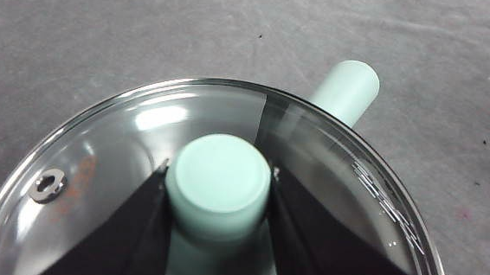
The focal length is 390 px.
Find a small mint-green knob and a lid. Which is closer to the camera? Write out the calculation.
Small mint-green knob: pixel (217, 180), depth ≈ 10.7 cm
Lid: pixel (75, 179), depth ≈ 17.2 cm
Depths: 10.7 < 17.2
Closer to the camera: small mint-green knob
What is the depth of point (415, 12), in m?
0.509
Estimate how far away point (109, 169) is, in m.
0.183
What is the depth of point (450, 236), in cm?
29.8
